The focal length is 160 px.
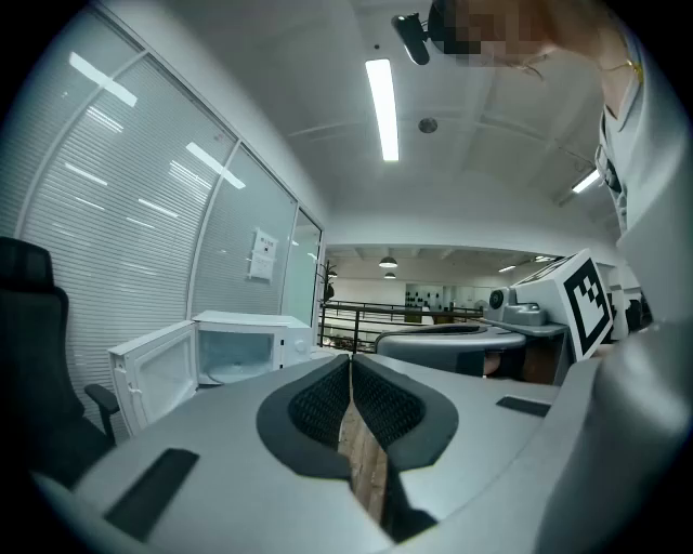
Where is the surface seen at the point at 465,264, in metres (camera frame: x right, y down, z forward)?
(3.490, -0.303, 4.271)

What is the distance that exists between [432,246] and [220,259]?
271.8 cm

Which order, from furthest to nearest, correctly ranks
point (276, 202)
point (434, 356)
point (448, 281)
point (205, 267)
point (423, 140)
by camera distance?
point (448, 281) > point (423, 140) > point (276, 202) > point (205, 267) > point (434, 356)

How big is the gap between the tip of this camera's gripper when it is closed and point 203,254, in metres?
1.33

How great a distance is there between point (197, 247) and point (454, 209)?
10.899ft

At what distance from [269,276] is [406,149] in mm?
2752

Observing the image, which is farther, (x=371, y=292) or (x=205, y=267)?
(x=371, y=292)

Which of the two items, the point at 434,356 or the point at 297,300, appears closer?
the point at 434,356

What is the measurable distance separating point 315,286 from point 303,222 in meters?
1.03

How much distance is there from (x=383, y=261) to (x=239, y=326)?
3873mm

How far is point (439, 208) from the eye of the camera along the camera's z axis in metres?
2.45

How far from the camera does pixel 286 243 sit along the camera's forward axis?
1.86 m

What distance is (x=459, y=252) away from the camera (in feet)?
14.25

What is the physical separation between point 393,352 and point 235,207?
1559 millimetres

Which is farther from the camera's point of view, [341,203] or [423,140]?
[341,203]

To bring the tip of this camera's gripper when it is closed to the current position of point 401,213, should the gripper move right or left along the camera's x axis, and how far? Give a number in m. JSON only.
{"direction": "right", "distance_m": 0.897}

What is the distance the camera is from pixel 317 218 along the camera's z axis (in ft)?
8.35

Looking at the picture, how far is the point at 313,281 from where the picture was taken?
8.563 ft

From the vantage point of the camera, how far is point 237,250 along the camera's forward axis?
4.001 ft

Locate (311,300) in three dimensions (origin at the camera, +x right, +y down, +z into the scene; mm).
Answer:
(-587, 410, 2558)

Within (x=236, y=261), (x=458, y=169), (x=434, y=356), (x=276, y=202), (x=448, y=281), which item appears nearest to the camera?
(x=434, y=356)

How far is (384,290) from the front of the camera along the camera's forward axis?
4627 mm

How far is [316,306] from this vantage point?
2.65 metres

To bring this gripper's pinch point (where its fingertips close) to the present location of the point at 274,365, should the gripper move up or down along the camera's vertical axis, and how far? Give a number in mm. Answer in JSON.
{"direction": "down", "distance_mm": 297}

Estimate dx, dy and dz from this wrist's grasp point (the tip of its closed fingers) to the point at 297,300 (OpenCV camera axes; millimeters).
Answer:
(-703, 298, 2058)

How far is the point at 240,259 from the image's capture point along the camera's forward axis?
1.26 metres

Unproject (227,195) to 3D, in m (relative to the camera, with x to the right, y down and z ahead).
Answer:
(-0.965, -0.640, 1.065)
